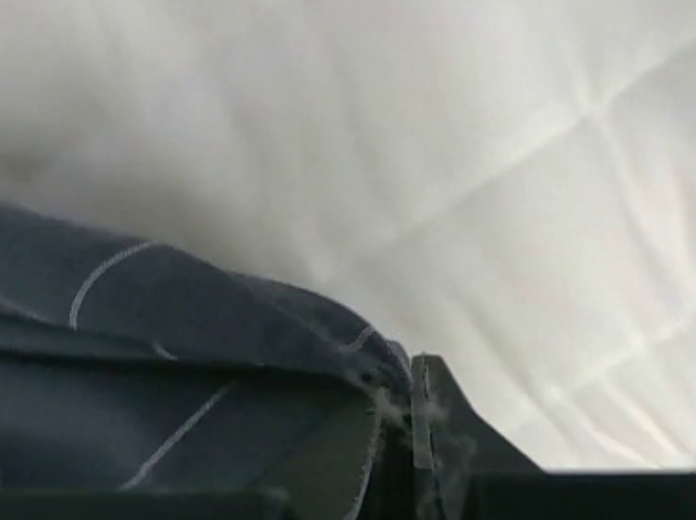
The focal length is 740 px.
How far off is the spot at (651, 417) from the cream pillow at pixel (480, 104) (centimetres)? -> around 14.0 centimetres
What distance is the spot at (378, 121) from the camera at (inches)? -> around 10.2 inches
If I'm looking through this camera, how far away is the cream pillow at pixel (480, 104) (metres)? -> around 0.257 metres
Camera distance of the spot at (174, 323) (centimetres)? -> around 19.1 centimetres
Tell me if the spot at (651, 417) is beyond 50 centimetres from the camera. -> no
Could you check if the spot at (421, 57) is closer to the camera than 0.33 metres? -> yes
